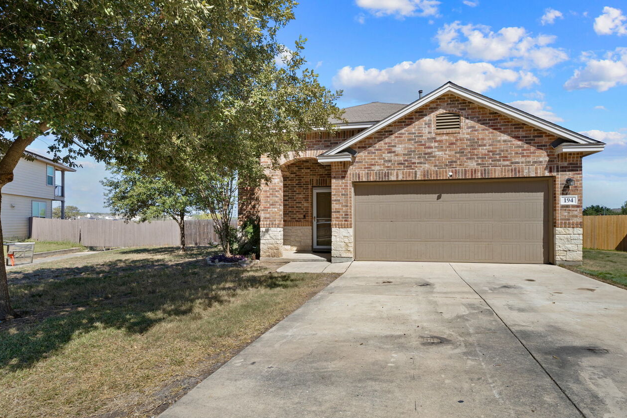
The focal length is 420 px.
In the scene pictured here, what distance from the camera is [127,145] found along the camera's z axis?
6.57m

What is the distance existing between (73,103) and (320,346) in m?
4.02

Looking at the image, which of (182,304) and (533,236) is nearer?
(182,304)

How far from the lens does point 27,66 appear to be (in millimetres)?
5407

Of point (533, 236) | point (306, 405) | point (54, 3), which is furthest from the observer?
point (533, 236)

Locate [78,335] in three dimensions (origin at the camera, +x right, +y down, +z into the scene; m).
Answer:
(-3.11, 1.69, 5.65)

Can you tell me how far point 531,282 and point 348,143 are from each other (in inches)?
256

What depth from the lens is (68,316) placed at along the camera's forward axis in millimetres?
6709

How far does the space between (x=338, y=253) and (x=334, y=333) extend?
7621mm

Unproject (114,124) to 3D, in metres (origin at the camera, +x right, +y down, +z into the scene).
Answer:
(-2.58, -1.10, 5.59)

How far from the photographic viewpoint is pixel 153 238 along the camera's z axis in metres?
25.3

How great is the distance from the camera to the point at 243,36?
7.35 meters

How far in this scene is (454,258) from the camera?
12446mm

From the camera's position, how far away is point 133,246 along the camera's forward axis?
25239 millimetres

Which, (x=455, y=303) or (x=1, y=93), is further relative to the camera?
(x=455, y=303)

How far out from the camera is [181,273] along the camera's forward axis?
38.2 ft

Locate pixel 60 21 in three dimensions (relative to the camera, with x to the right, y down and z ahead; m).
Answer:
(-3.06, -2.27, 5.23)

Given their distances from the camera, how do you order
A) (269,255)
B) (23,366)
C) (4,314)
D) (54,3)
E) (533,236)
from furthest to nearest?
(269,255) > (533,236) > (4,314) > (54,3) > (23,366)

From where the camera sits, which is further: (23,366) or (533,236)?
(533,236)

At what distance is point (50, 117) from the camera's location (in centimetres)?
468

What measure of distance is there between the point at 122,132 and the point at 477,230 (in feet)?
33.0

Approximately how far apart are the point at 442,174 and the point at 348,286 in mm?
5281

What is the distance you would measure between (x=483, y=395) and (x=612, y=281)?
763 cm
